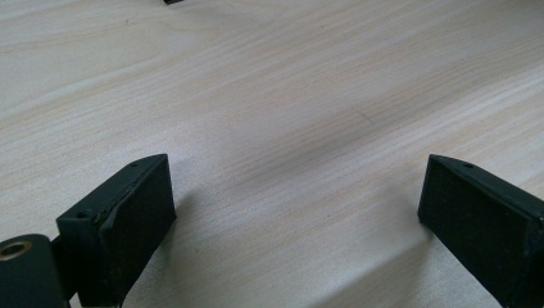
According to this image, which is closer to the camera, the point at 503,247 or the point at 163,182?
the point at 503,247

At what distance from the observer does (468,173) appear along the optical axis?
6.9 centimetres

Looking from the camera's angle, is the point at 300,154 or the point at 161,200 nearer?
the point at 161,200

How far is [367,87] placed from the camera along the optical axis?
0.414 feet

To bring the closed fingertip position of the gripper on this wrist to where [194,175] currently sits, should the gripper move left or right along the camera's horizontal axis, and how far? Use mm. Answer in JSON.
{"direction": "left", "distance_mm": 39}

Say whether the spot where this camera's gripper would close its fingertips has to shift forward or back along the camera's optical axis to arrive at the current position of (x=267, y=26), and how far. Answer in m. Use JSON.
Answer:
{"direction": "forward", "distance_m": 0.030}

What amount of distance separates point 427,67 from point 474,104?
2.6cm

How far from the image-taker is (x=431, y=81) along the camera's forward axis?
128 millimetres

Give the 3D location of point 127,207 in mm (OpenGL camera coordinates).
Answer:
(-34, -13, -66)

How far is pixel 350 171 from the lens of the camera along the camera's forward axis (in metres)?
0.108

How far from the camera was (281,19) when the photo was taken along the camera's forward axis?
14.6 cm

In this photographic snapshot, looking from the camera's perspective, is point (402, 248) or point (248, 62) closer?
point (402, 248)

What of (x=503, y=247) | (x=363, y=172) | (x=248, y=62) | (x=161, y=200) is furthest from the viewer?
(x=248, y=62)

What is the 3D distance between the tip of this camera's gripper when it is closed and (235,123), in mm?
32

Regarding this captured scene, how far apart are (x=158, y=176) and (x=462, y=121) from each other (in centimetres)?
12.2

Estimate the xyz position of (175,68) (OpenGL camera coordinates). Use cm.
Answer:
(-4.6, 4.0, -13.1)

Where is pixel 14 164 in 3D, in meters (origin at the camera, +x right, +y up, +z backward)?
(-0.101, -0.004, -0.109)

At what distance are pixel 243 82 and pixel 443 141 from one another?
89 mm

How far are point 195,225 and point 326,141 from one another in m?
0.060

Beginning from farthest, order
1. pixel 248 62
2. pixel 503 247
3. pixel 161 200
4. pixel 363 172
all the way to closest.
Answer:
pixel 248 62 > pixel 363 172 > pixel 161 200 > pixel 503 247

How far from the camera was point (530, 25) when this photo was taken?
144 millimetres

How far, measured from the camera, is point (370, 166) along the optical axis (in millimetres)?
109

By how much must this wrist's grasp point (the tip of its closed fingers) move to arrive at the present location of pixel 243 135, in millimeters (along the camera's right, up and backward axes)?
(-22, 15, -2)

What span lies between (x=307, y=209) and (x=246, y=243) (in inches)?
0.96

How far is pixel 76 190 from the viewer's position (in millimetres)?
104

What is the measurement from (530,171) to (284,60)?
11.1 centimetres

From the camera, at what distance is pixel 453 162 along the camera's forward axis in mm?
77
